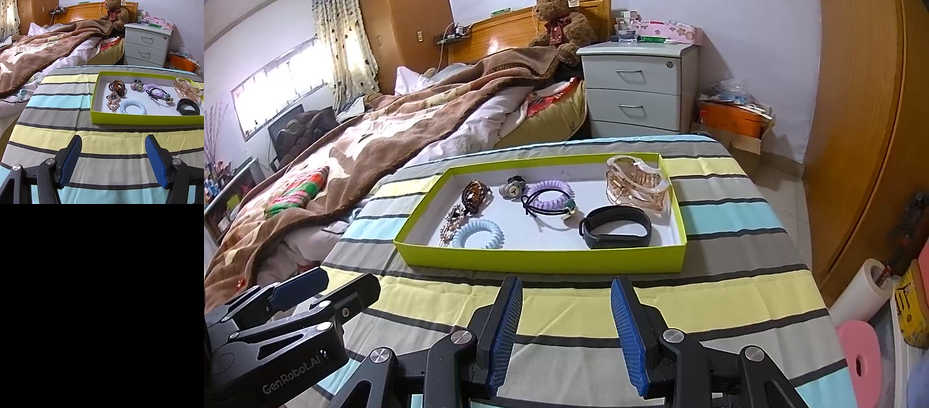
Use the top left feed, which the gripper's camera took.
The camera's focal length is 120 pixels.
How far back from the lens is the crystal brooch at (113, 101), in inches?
about 10.7 inches
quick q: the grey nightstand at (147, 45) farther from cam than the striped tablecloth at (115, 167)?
yep
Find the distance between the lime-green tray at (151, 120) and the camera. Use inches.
about 8.3 inches
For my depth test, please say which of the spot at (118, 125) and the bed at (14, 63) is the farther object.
the bed at (14, 63)
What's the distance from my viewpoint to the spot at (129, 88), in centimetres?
about 31.1 centimetres
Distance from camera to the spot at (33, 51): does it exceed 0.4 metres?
yep
